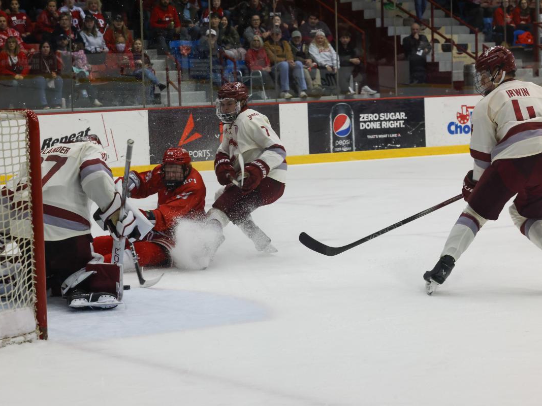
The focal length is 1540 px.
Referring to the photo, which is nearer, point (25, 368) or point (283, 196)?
point (25, 368)

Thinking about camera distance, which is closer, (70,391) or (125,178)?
(70,391)

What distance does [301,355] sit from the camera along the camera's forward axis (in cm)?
542

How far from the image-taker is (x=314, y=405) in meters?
4.46

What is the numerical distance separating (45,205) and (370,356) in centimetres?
186

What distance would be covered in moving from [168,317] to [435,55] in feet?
50.9

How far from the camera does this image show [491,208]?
7.04m

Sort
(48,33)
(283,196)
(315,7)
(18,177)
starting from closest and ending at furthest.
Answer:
(18,177)
(283,196)
(48,33)
(315,7)

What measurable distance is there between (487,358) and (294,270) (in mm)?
3379

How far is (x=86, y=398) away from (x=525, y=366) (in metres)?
1.48

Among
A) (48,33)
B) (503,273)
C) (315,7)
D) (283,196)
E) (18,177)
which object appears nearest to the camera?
(18,177)

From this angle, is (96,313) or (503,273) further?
(503,273)

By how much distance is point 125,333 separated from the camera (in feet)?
19.8

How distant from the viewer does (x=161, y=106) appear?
17798mm

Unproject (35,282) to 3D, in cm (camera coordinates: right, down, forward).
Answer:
(-90, 30, 587)

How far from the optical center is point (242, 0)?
19776 mm

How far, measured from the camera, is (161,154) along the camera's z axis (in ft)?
58.2

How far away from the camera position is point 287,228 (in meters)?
11.3

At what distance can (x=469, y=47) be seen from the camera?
883 inches

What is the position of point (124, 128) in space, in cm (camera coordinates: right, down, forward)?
(-165, -85, 1732)

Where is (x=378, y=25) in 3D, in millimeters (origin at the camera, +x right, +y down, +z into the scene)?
(1497, -2486, 21454)

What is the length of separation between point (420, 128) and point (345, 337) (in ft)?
49.6

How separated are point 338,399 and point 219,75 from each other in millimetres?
14312
